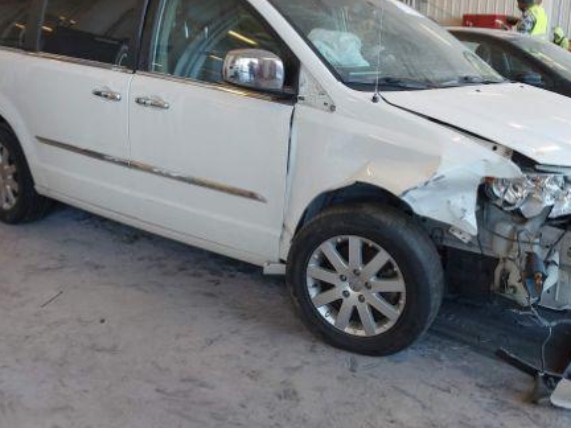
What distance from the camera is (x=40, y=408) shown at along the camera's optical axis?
264 centimetres

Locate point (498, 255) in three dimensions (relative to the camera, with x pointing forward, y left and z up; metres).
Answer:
(2.71, -0.92, -0.18)

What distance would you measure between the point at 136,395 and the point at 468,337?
1.61m

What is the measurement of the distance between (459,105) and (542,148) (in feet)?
1.56

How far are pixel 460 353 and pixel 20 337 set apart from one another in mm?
2123

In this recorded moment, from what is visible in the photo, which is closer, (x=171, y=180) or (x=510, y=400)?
(x=510, y=400)

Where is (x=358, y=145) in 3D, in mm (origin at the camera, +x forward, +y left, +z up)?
(2832, -328, 304)

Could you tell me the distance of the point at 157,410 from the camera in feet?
8.67

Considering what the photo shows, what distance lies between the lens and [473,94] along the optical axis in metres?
3.18

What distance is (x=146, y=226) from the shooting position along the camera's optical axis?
12.5ft

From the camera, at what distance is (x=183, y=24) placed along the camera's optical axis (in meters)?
3.51

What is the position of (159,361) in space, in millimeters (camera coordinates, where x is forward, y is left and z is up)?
(2999, 573, -673)

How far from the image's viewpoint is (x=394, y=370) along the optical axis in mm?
2917

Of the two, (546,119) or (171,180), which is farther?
(171,180)

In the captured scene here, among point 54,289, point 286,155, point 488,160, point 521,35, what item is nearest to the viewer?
point 488,160

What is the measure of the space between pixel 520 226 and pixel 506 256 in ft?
0.49

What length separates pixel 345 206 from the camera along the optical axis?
2927mm

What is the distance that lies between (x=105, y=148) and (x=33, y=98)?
2.47 ft

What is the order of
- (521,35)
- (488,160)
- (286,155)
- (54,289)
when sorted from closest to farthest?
1. (488,160)
2. (286,155)
3. (54,289)
4. (521,35)

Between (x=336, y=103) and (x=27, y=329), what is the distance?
1885 mm

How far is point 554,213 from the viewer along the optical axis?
2.55 m

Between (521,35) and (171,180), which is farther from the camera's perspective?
(521,35)

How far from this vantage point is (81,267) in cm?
406
